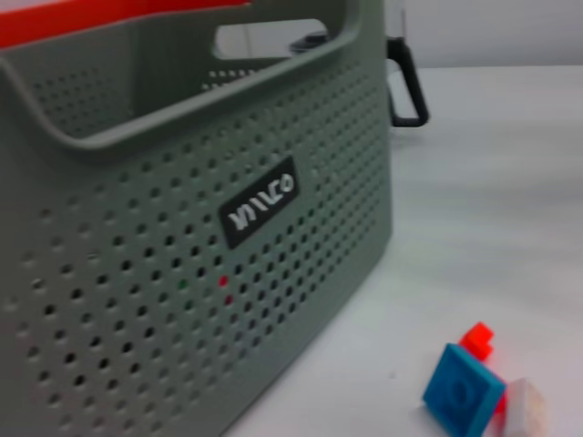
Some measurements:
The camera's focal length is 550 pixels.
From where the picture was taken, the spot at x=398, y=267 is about 38 cm away.
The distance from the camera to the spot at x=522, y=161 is 51 cm.
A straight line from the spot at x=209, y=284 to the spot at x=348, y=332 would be 12 cm long.
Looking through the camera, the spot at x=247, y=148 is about 24 cm away.
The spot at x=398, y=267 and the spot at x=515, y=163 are 20 cm apart.
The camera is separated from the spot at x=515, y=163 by 51 cm.
